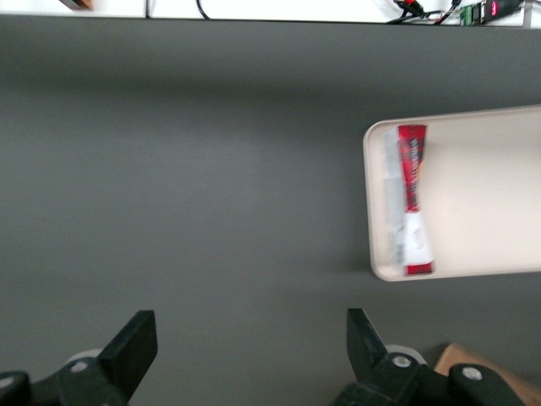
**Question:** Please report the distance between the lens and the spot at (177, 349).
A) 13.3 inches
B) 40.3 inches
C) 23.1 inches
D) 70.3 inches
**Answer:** C

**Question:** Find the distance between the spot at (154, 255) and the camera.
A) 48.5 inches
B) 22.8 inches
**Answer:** B

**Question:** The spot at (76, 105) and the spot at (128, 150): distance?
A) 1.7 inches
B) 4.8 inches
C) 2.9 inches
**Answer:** B

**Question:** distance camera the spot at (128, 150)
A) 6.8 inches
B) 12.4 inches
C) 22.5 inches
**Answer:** C

